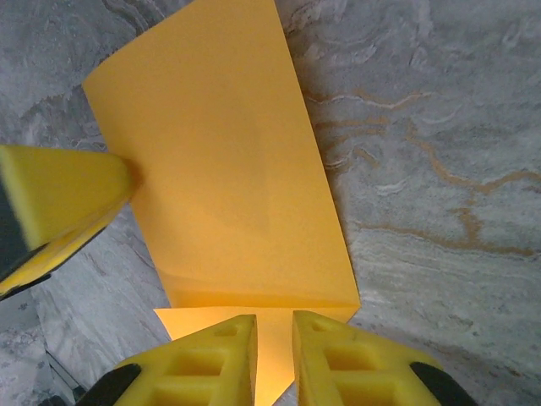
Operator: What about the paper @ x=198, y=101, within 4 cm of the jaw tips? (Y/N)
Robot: N.
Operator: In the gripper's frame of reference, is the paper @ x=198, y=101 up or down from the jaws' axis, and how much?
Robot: Up: 5.5 cm.
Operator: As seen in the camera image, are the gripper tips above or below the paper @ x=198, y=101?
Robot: Below.
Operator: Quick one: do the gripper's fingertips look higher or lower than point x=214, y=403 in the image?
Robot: Higher.
